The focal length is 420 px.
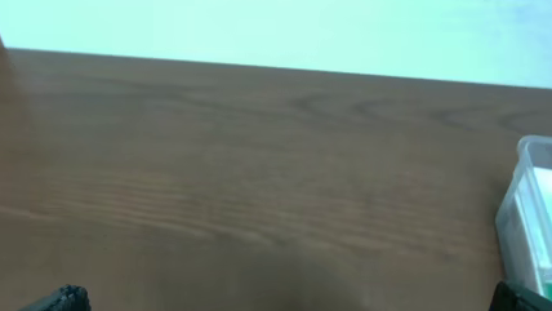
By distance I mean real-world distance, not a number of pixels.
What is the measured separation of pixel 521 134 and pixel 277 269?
39.6cm

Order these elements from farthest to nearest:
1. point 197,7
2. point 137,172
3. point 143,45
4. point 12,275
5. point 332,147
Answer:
point 143,45
point 197,7
point 332,147
point 137,172
point 12,275

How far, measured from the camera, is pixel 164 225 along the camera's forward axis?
440 millimetres

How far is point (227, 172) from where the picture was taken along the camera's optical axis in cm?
50.2

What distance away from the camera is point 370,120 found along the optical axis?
1.912 feet

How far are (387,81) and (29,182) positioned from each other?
0.52 m

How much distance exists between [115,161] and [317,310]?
11.90 inches

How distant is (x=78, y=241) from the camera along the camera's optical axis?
1.387 feet

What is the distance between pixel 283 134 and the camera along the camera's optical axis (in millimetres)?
555

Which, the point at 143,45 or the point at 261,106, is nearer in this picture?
the point at 261,106

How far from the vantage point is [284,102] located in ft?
2.01

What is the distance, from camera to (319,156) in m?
0.53

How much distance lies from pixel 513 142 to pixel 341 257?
12.19 inches

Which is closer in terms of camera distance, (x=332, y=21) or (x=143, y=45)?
(x=332, y=21)

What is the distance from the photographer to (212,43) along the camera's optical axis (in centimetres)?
67.8

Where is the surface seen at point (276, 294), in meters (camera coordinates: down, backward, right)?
(0.127, -0.381, 0.001)

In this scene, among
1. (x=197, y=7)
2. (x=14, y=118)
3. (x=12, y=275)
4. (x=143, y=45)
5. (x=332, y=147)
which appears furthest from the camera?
(x=143, y=45)

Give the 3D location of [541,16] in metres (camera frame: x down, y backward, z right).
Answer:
(-0.197, -0.584, 0.375)

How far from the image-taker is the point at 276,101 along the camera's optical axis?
2.021 feet

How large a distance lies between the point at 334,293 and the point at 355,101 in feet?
1.05

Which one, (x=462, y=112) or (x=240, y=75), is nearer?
(x=462, y=112)

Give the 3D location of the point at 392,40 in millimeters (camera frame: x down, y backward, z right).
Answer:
(-175, -636, 178)

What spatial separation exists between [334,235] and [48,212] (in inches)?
12.11
